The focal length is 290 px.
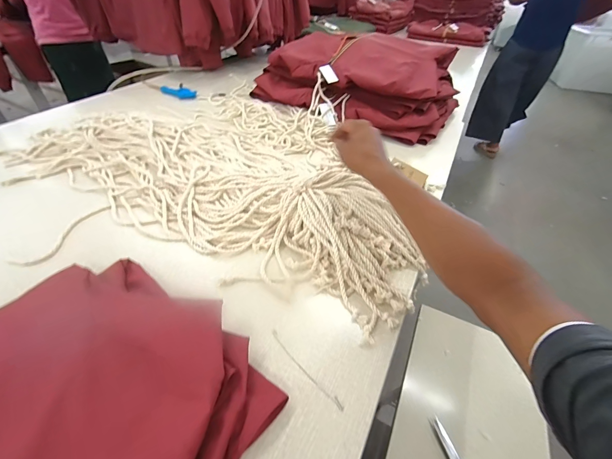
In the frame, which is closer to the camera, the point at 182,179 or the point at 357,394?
the point at 357,394

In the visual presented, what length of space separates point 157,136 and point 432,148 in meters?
0.741

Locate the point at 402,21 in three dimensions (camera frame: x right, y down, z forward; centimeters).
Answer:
(71.0, -153.6, 213.6)

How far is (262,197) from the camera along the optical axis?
0.565m

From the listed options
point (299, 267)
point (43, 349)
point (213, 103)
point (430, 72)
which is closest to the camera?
point (43, 349)

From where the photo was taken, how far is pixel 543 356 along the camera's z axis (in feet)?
0.744

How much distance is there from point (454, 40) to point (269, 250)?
2219 mm

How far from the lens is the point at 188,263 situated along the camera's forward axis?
1.609 ft

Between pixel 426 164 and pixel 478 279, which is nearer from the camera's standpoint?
pixel 478 279

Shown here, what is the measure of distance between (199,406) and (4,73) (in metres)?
2.215

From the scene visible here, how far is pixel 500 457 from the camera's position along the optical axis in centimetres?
53.9

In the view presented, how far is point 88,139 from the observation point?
28.19 inches

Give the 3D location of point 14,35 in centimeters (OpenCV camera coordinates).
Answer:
(-157.4, -104.6, 156.5)

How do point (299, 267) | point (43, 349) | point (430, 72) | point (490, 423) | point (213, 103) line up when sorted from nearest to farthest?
point (43, 349) → point (299, 267) → point (490, 423) → point (430, 72) → point (213, 103)

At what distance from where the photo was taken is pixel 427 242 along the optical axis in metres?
0.373

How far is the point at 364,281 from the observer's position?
455mm

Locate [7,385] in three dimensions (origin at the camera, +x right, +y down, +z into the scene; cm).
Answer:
(-29.7, 15.5, 28.8)

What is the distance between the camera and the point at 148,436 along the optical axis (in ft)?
0.871

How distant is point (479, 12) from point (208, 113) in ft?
7.427

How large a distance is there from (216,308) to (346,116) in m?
0.696

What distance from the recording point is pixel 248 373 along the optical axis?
347 mm

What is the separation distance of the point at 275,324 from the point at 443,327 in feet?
1.682

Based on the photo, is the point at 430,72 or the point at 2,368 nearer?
the point at 2,368
